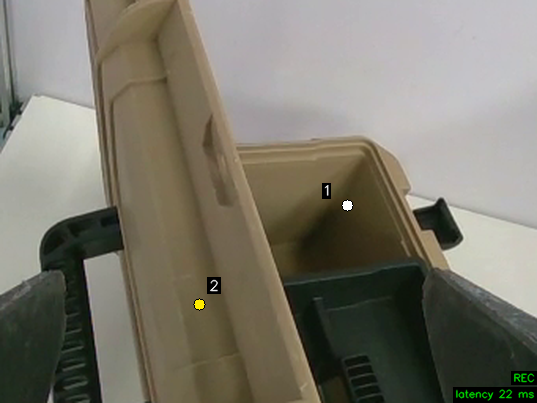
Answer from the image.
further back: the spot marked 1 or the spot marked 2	The spot marked 1
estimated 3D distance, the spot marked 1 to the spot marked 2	46 cm
